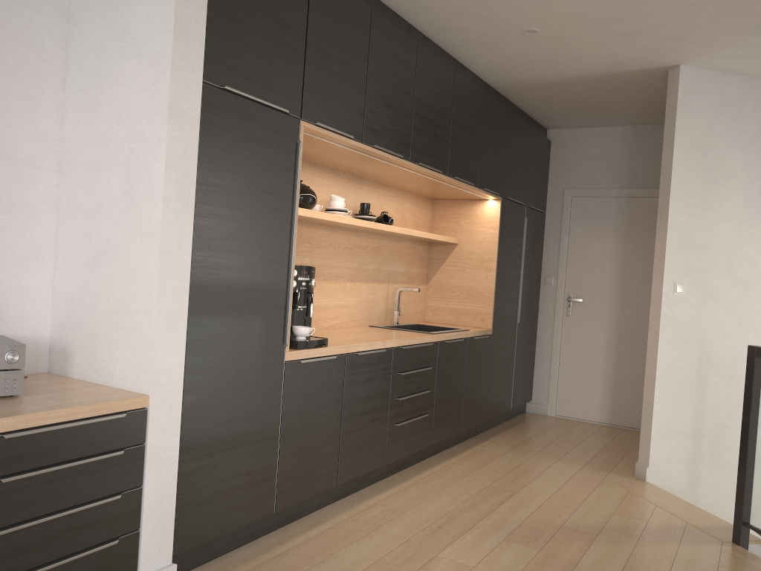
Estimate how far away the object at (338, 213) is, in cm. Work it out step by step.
Edges: (325, 212), (349, 214)
Real size ~ 14.7 cm
Apparent size = sqrt((349 - 325)**2 + (214 - 212)**2) = 24 px
Focal length ~ 660 px
Depth = focal length * real size / apparent size = 660 * 14.7 / 24 = 404.2 cm
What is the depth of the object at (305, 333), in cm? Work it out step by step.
Edges: (291, 328), (315, 330)
Real size ~ 11.6 cm
Apparent size = sqrt((315 - 291)**2 + (330 - 328)**2) = 24 px
Depth = focal length * real size / apparent size = 660 * 11.6 / 24 = 319.0 cm
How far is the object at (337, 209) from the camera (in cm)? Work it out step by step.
Edges: (325, 209), (347, 210)
Real size ~ 13.6 cm
Apparent size = sqrt((347 - 325)**2 + (210 - 209)**2) = 22 px
Depth = focal length * real size / apparent size = 660 * 13.6 / 22 = 408.0 cm
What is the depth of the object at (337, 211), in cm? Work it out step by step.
Edges: (324, 210), (350, 211)
Real size ~ 15.6 cm
Apparent size = sqrt((350 - 324)**2 + (211 - 210)**2) = 26 px
Depth = focal length * real size / apparent size = 660 * 15.6 / 26 = 396.0 cm
